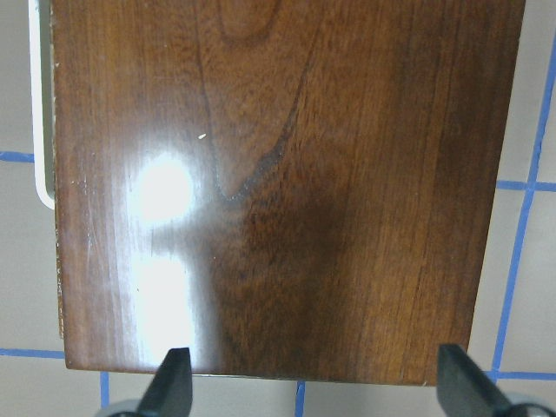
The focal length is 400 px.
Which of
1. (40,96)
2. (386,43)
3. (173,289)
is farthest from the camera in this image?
(40,96)

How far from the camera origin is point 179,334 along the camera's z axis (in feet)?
0.835

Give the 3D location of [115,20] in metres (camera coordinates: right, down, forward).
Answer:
(-0.089, -0.103, 0.217)

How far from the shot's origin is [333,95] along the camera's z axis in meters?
0.228

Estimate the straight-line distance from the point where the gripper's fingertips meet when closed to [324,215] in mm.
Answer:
99

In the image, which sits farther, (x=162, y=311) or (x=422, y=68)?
(x=162, y=311)

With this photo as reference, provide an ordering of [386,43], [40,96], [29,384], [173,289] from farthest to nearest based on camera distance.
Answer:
[29,384] > [40,96] > [173,289] > [386,43]

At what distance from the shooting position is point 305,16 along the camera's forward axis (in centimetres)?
21.9

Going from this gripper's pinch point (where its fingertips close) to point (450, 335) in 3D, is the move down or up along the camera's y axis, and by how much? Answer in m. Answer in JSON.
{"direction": "down", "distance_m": 0.023}

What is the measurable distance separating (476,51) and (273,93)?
0.116 metres

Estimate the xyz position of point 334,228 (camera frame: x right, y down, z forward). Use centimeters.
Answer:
(3.2, 1.1, 24.3)

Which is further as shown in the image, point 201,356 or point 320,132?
point 201,356

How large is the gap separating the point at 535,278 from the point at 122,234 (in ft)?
1.557

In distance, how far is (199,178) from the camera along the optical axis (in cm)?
23.5

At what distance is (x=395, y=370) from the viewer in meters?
0.263

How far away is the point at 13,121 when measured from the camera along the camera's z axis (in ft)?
1.419

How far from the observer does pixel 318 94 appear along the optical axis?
8.95 inches

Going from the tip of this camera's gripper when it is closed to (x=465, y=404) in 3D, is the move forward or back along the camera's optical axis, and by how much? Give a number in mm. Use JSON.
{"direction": "back", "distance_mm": 37}

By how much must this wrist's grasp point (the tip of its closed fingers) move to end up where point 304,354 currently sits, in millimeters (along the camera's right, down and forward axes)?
(3, 35, 99)

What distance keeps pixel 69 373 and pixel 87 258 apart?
333 mm

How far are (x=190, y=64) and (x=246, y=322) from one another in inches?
6.18

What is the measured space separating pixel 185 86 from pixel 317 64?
75mm

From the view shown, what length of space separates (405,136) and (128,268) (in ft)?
0.599

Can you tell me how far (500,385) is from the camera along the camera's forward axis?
0.512 m

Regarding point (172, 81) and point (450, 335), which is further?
point (450, 335)

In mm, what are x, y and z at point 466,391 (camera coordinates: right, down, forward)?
(56, 55, 121)

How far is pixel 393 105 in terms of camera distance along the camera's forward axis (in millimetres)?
229
